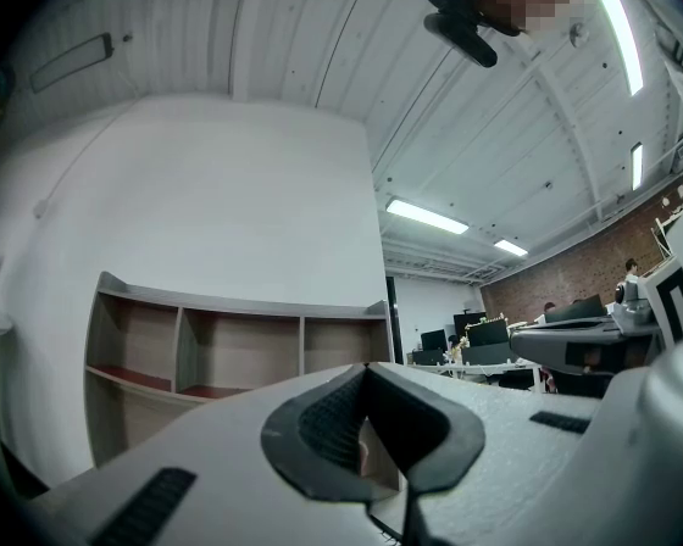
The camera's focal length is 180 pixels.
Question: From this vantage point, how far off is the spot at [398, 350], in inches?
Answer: About 140.1 inches from the camera.

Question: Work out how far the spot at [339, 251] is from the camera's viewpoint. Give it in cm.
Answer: Its depth is about 74.3 centimeters.

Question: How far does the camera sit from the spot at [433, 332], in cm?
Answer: Estimated at 296.5 centimeters.

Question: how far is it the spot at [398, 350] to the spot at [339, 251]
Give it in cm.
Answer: It comes to 349.8 centimeters.

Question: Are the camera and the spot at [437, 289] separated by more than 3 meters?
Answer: Yes

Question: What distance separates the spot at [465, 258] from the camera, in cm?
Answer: Maybe 350.9 centimeters.

